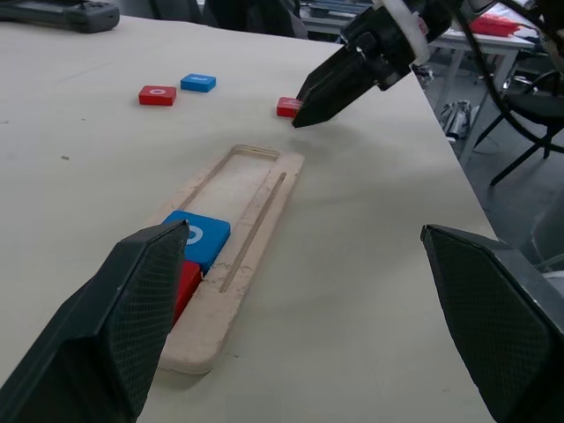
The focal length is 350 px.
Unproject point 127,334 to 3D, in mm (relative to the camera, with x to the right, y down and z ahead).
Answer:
(-28, 22, 62)

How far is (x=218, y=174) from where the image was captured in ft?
0.705

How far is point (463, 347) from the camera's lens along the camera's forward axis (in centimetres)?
8.0

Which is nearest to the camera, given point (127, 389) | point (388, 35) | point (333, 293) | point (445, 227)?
point (127, 389)

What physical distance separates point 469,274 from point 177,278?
0.264 feet

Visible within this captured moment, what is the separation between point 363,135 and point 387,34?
0.074m

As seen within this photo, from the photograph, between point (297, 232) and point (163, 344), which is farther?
point (297, 232)

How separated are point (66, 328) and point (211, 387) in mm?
68

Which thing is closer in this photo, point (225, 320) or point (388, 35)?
point (225, 320)

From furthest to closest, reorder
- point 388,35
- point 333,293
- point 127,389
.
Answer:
point 388,35 > point 333,293 > point 127,389

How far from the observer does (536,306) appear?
0.196ft

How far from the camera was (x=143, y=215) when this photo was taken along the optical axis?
18.4 centimetres

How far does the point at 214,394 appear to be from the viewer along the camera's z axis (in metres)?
0.109

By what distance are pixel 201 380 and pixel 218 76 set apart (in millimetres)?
362

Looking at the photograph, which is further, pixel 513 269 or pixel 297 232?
pixel 297 232

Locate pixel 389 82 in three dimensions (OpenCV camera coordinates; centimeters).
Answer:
(8.4, -10.1, 26.6)

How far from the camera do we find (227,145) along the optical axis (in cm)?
25.9

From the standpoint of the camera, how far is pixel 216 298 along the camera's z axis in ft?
0.418

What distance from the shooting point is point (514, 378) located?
63 millimetres

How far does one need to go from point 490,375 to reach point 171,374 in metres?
0.090

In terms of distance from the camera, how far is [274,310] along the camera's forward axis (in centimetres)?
14.1

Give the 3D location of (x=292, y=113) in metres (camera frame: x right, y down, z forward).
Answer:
(0.009, -0.086, 0.296)
